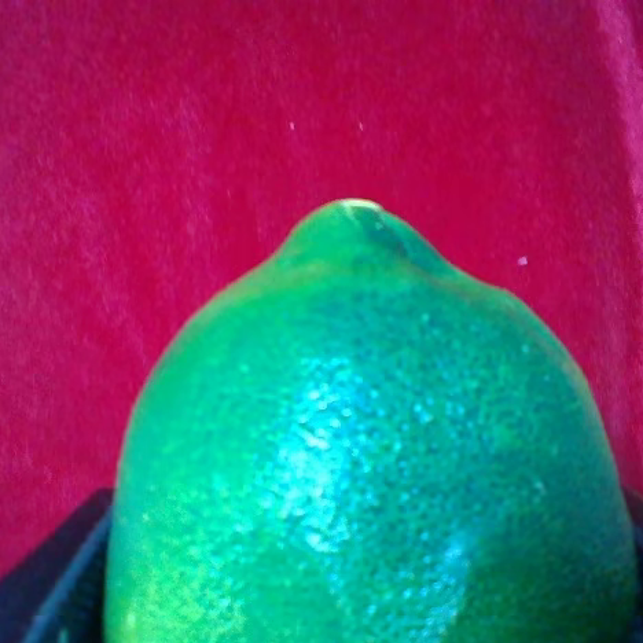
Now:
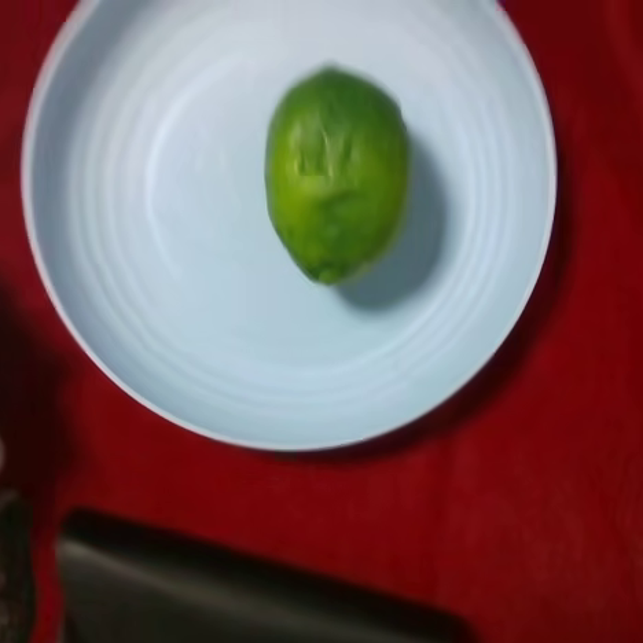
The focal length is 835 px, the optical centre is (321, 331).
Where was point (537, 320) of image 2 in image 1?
out of view
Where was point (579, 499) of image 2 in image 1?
out of view
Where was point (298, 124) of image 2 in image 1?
out of view
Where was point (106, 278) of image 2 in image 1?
out of view
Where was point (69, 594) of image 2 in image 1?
out of view
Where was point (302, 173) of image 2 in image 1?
out of view
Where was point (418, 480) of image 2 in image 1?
out of view
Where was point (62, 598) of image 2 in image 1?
out of view
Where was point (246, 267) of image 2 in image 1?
out of view
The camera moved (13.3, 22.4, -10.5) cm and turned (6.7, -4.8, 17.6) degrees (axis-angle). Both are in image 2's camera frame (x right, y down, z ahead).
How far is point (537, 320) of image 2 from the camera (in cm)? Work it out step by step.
In image 1: out of view, so can't triangulate
Estimated depth ≈ 38.5 cm
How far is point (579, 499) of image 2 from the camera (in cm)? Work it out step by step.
In image 1: out of view, so can't triangulate
Estimated depth ≈ 38.4 cm
